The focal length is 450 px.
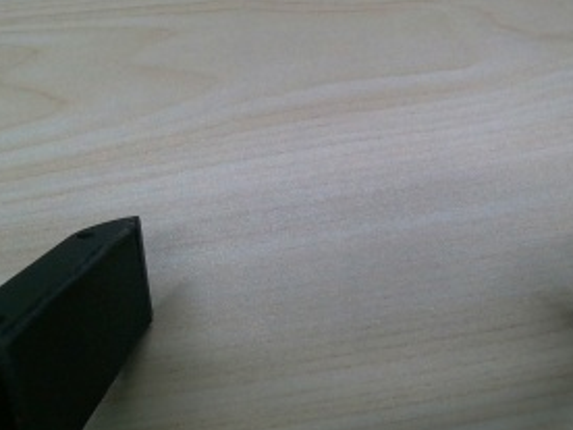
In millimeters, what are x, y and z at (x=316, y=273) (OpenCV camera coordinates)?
(7, 13, 102)

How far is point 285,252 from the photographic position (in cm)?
10.5

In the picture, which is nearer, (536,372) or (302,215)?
(536,372)

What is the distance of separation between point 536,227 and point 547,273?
0.011m

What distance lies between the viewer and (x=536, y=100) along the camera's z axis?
11.8 centimetres

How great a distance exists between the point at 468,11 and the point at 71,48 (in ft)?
0.398

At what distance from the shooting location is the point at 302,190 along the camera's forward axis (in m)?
0.112

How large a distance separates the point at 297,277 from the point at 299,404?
2.7 cm

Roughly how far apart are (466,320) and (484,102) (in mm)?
61

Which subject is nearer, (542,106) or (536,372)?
(536,372)

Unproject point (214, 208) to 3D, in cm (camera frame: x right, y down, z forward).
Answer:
(-1.7, -0.2, 11.2)

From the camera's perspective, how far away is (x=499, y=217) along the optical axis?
0.104 meters

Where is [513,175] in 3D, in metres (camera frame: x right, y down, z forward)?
(0.057, -0.010, 0.108)

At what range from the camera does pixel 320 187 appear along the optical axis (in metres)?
0.112

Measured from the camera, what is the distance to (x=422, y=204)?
10.7cm

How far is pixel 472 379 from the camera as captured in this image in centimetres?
8.9

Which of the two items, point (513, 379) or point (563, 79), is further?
point (563, 79)

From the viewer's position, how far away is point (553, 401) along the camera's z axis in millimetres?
85

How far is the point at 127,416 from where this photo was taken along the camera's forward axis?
9.1 cm

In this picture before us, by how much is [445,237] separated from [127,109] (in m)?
0.092
